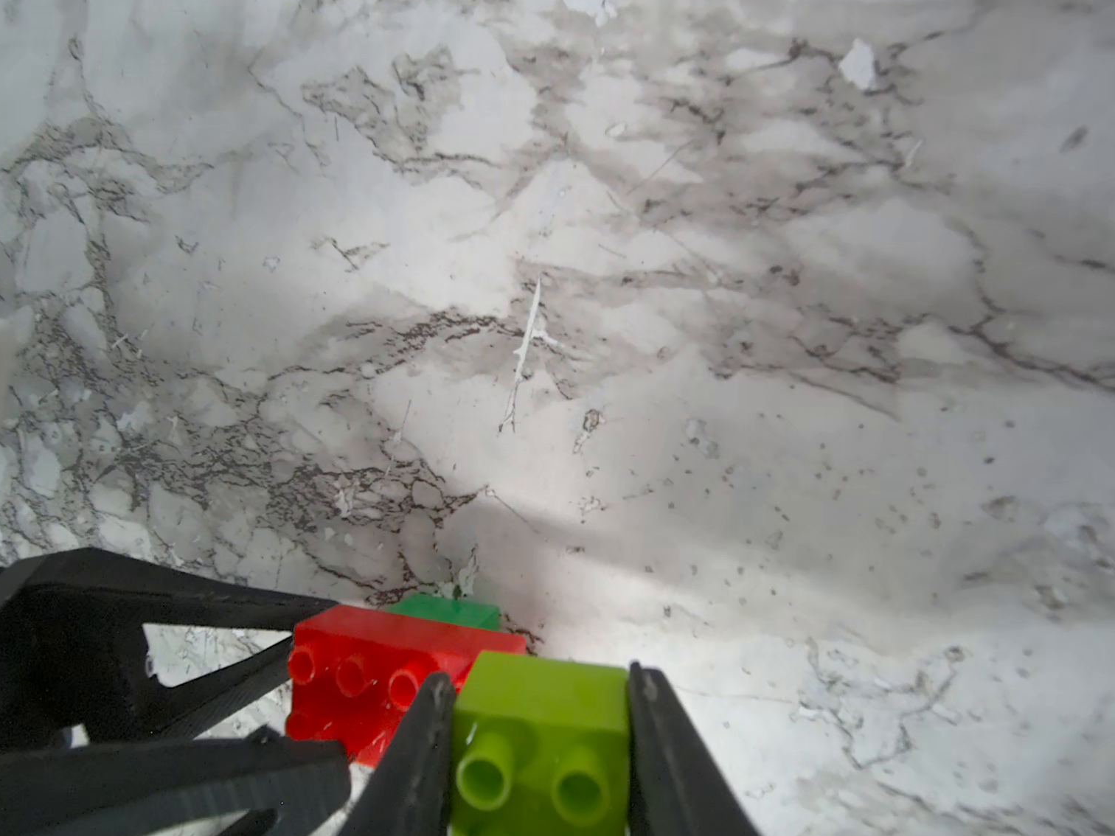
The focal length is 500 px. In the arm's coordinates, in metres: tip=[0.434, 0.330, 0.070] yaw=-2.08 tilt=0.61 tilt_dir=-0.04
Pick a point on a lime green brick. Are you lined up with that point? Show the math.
Lime green brick: at (538, 714)
Going straight down, the gripper lands at: (533, 704)
Offset right in the picture ≈ 0.006 m
Offset up in the picture ≈ 0.007 m, ignoring height (the point only appears below the landing spot because of the viewpoint)
Picture right, in the arm's axes = (cos(yaw), sin(yaw)) = (cos(-2.08), sin(-2.08)) = (-0.487, -0.873)
Picture up, in the arm's axes = (-sin(yaw), cos(yaw)) = (0.873, -0.487)
Move = offset right × picture right + offset up × picture up = 0.006 × (-0.487, -0.873) + 0.007 × (0.873, -0.487) = (0.003, -0.009) m
New position = tip + move = (0.434, 0.330) + (0.003, -0.009) = (0.437, 0.321) m
Distance to move = √(0.003² + (-0.009)²) = 0.009 m
Lined up (within 0.02 m)? 0.009 < 0.02, so yes
